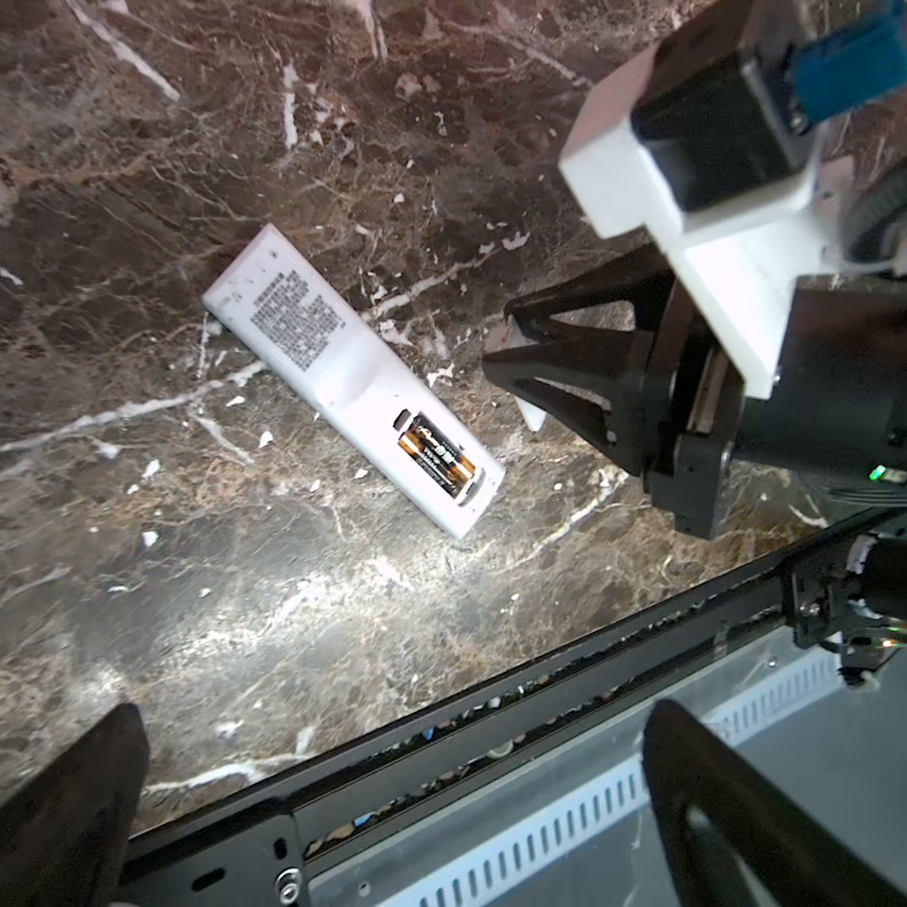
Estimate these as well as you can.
Is it wrong to say that the remote control near (308, 337) sits right of the black rail near (465, 754) from the camera's point of view?
Answer: yes
Want the remote control near (308, 337) farther from the image centre? Push it from which side, right or left?
Answer: right
